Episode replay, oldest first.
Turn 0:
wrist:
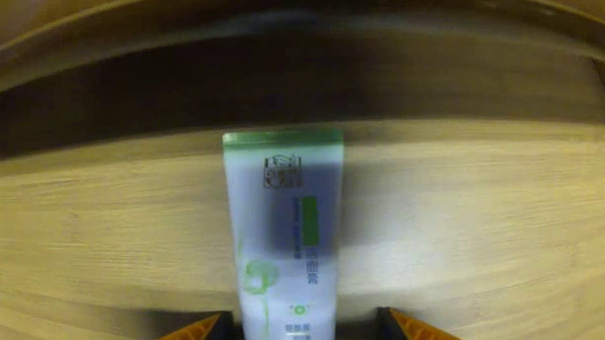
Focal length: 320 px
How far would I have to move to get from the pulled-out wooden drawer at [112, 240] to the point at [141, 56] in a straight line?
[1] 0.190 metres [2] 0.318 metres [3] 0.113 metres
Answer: [3] 0.113 metres
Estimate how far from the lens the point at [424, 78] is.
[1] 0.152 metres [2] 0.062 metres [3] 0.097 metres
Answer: [1] 0.152 metres
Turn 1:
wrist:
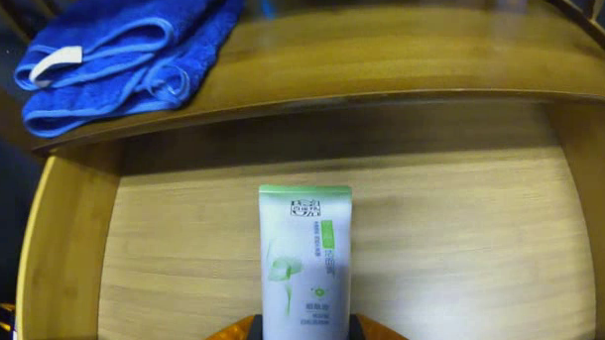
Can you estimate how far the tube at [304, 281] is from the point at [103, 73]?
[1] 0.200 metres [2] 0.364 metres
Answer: [1] 0.200 metres
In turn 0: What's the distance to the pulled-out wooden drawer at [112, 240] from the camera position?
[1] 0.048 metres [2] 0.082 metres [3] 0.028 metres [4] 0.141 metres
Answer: [4] 0.141 metres
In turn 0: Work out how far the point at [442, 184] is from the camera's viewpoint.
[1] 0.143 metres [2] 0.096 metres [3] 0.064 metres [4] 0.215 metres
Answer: [1] 0.143 metres
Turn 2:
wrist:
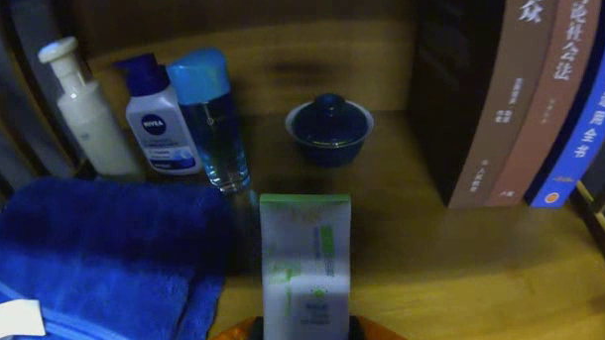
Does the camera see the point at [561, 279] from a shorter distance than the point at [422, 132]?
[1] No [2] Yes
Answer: [2] Yes
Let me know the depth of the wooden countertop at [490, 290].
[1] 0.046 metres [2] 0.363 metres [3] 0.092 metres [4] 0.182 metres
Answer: [4] 0.182 metres
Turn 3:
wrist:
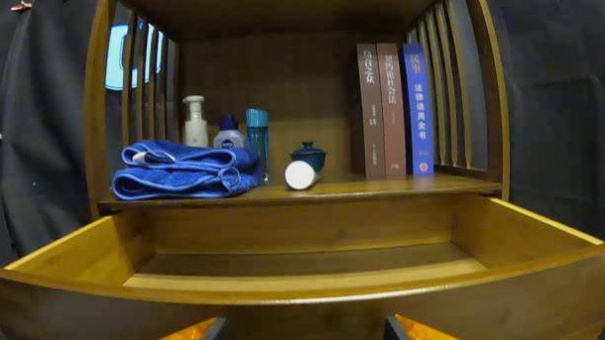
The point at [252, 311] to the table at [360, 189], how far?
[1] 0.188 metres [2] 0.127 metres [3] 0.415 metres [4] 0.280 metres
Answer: [4] 0.280 metres
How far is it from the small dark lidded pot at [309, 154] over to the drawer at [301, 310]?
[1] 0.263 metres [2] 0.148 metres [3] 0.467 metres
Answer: [3] 0.467 metres
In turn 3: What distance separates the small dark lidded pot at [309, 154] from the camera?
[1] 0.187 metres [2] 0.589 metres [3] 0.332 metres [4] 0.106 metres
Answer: [2] 0.589 metres
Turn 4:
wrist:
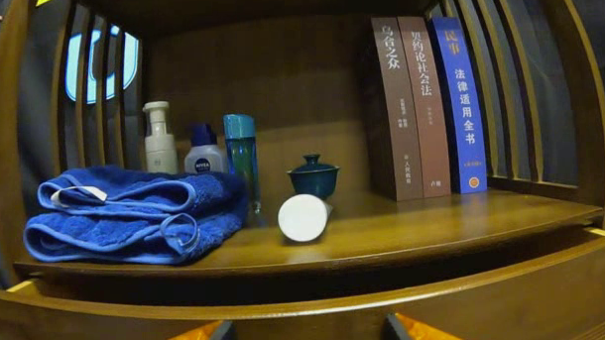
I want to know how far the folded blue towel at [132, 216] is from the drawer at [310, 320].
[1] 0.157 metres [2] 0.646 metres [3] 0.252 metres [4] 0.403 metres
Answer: [1] 0.157 metres
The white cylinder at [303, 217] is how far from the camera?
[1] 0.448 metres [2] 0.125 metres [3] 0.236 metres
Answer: [3] 0.236 metres
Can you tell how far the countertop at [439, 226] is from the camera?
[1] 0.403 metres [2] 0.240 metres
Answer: [2] 0.240 metres
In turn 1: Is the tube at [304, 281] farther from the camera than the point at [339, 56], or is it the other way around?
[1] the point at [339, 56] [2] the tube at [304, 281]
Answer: [1] the point at [339, 56]
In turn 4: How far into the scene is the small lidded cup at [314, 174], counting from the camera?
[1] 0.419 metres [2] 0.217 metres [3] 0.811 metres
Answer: [1] 0.419 metres
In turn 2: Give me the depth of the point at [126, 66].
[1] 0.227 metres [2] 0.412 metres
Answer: [1] 0.227 metres
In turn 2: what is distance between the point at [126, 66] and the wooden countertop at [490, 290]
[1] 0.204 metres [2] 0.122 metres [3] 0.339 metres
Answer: [3] 0.339 metres
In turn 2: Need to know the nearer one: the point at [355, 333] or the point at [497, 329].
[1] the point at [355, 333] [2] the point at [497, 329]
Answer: [1] the point at [355, 333]
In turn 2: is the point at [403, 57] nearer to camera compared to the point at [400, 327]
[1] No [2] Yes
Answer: [1] No
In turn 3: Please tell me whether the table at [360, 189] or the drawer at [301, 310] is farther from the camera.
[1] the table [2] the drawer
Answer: [1] the table
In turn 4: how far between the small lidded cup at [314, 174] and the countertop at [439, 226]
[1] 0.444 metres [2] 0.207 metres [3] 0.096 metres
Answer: [2] 0.207 metres
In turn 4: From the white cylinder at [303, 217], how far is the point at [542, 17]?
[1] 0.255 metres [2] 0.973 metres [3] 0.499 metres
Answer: [2] 0.973 metres
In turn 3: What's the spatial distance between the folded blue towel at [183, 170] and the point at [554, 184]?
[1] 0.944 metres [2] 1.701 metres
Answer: [1] 0.944 metres
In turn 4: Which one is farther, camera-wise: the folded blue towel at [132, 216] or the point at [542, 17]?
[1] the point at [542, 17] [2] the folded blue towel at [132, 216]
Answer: [1] the point at [542, 17]
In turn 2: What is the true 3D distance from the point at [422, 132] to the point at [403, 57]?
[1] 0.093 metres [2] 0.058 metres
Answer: [1] 0.093 metres
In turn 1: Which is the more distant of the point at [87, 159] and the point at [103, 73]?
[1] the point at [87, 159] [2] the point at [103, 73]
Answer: [1] the point at [87, 159]
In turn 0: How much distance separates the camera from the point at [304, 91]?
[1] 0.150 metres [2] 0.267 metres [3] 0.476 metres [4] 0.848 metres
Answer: [1] 0.150 metres
